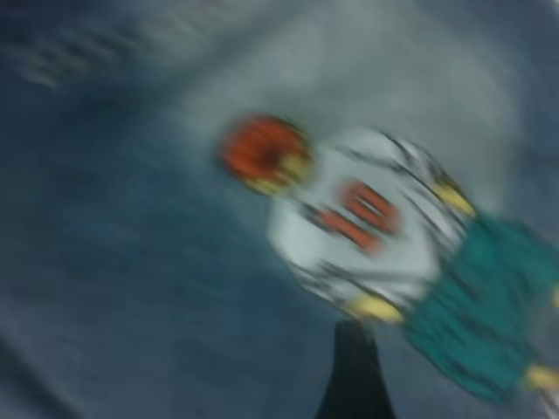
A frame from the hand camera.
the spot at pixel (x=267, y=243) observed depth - 6.8 inches
